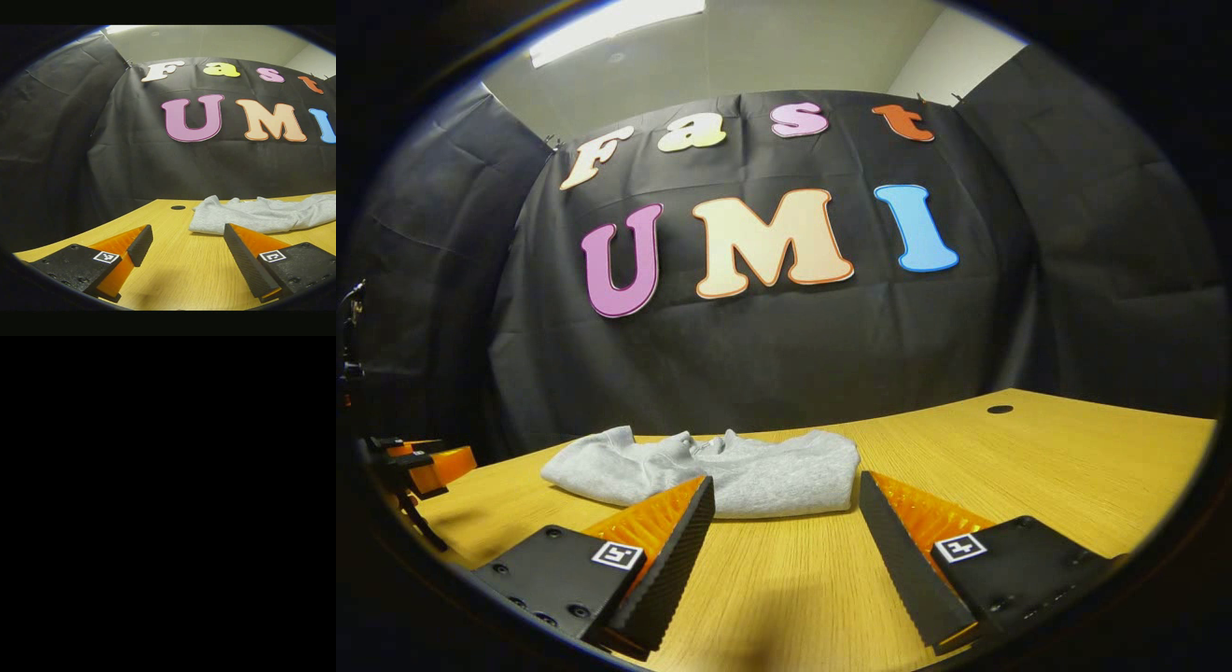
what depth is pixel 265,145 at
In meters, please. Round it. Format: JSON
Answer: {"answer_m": 0.56}
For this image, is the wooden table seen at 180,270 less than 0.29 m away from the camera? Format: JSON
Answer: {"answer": true}
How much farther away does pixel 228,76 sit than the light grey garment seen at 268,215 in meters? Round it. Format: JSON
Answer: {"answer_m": 0.30}
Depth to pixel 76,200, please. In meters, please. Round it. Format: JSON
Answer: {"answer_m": 0.60}
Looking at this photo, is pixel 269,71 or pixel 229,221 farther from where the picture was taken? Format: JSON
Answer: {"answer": "pixel 269,71"}
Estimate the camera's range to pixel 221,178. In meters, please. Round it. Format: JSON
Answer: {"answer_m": 0.61}
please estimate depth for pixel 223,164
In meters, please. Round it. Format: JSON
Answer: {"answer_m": 0.61}
